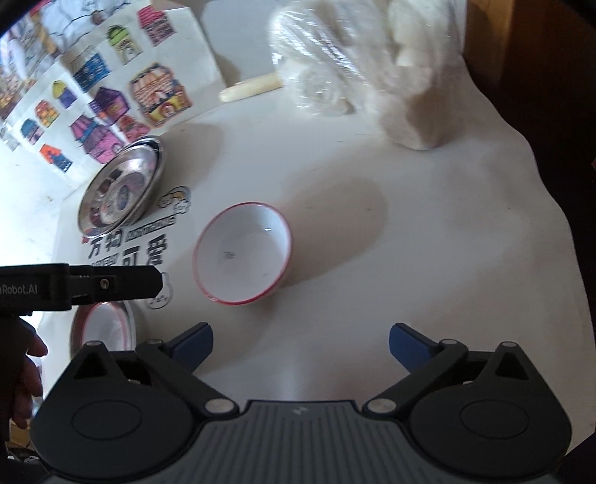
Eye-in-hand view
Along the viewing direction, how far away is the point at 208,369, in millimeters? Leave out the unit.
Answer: 258
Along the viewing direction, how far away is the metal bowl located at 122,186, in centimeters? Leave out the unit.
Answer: 37.5
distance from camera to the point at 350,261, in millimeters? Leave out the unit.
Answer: 269
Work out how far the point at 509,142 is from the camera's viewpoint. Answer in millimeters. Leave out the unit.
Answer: 256
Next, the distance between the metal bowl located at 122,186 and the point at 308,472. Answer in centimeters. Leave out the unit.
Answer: 46.1
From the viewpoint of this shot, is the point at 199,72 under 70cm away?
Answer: Yep.
